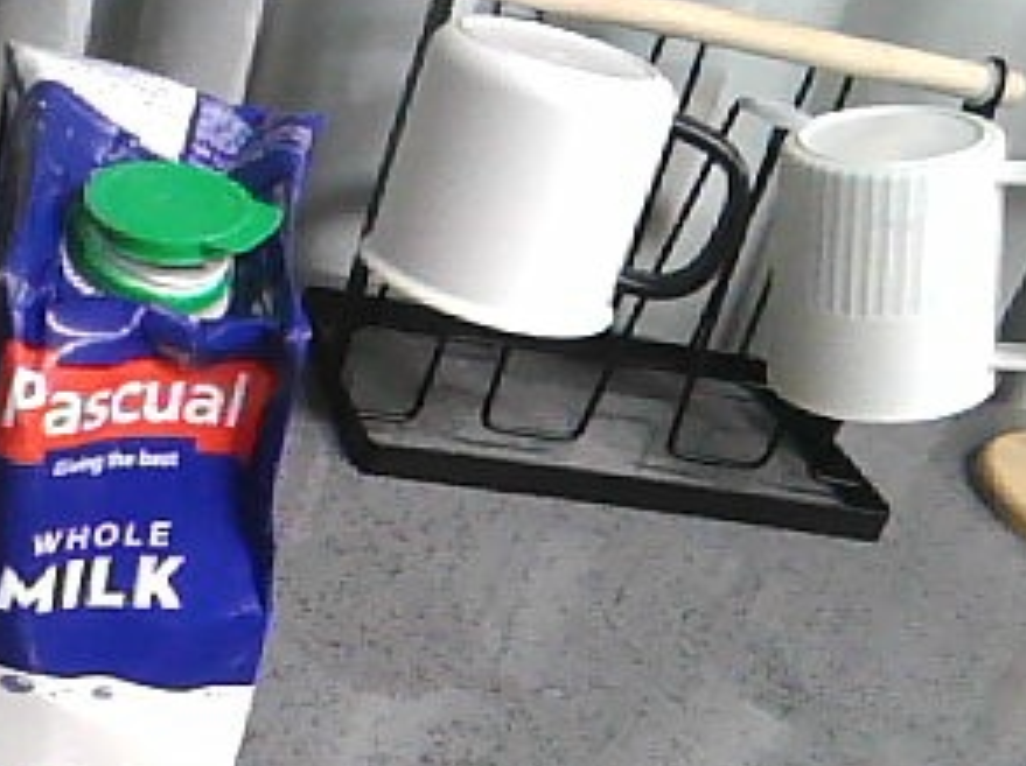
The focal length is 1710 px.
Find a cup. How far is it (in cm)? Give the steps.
Position in the image: (887, 190)
Endpoints: (913, 419), (941, 109)
Span in the image = √((941 - 913)² + (419 - 109)²) = 311 px
Actual span ≈ 11.5 cm
Depth = focal length · actual span / span in the image = 1710 · 11.5 / 311 = 63.2 cm
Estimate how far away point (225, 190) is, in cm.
31.1
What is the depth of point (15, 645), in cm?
31.3
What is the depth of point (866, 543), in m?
0.701
